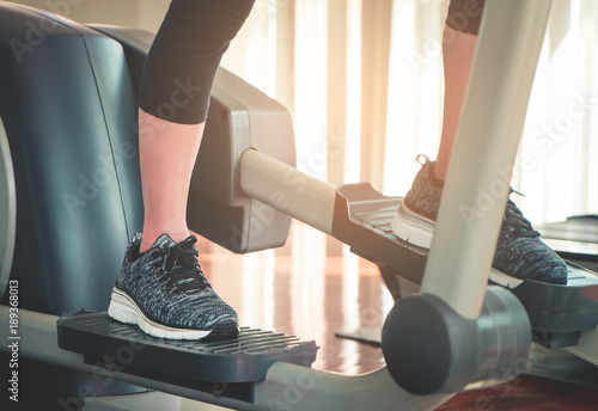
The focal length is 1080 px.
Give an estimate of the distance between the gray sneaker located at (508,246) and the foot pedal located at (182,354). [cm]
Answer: 48.3 centimeters.
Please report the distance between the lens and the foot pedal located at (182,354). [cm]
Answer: 146.5 centimeters.
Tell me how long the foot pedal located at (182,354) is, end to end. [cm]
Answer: 34.6 centimeters.
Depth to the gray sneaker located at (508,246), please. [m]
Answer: 1.538 meters.
